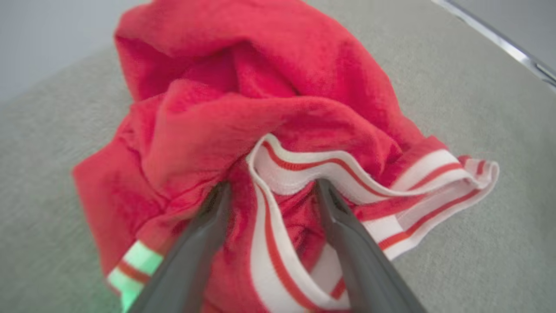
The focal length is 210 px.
In the actual world, point (475,140) is how far from point (414,92) (mm)? No need to be exact. Roughly 69 mm
Point (415,85) vs point (420,31): is the first one farther from the camera? Write 1 for yes and 0 for no. 0
From the camera's viewpoint, is point (51,269) closer in than point (429,241)? Write 1 for yes and 0 for no. 1
How far are point (429,241) and point (420,31) from each other (mm)? No need to be exact. Roughly 267 mm
How far is point (446,232) from where the picture was taken (mm)? No need to be exact. Roughly 144 mm
How far do you reckon point (446,232) is from point (51,269) (mm)? No need to be exact. Roughly 243 mm
Could you estimate how far point (414,92) is from the camera (mm)? No need to be exact. Roughly 204 mm
Range to point (475,140) (mm)? No need to be exact. Roughly 188 mm
